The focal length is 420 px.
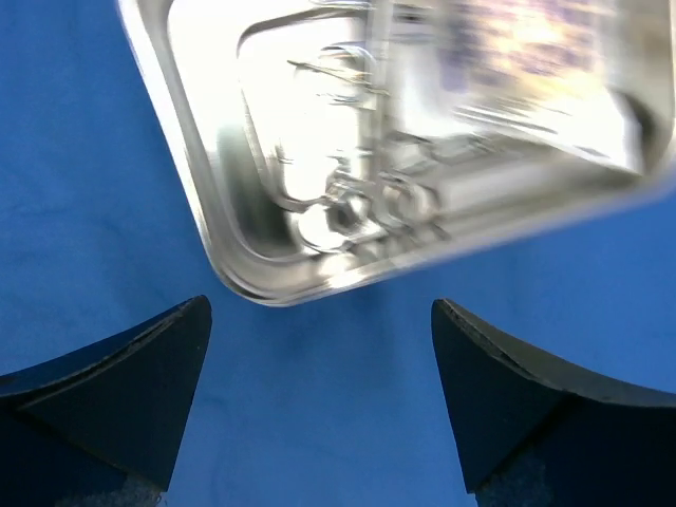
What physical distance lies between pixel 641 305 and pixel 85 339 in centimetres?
35.3

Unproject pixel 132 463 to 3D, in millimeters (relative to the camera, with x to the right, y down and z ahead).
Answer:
(-46, 46, 93)

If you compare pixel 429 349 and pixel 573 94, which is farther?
pixel 429 349

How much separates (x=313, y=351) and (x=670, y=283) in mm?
246

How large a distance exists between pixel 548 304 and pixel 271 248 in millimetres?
182

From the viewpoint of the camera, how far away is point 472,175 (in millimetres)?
226

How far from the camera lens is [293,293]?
198 mm

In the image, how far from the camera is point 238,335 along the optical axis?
0.795 ft

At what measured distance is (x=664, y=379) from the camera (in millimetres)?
298

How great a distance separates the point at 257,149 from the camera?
0.22 m

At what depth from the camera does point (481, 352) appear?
0.323ft

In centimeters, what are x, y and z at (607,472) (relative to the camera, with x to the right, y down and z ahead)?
(3.8, 3.0, 5.7)

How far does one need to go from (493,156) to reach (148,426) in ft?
0.68

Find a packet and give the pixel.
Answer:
[528,54]

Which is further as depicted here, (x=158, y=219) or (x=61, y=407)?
(x=158, y=219)

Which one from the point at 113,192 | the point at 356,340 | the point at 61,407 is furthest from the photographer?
the point at 356,340

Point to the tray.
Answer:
[423, 138]

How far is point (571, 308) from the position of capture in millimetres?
273

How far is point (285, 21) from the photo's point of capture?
205mm
